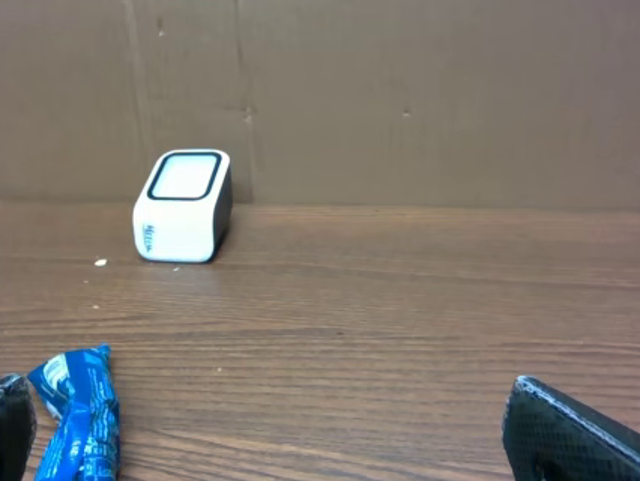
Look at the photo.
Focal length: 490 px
The gripper's remaining advance to be level with the blue foil packet is 10.3 cm.
To line the gripper up with the blue foil packet, it should move 9.7 cm left and 14.8 cm down.
The white rounded-square plastic scanner is located 43.8 cm from the end effector's fingertips.
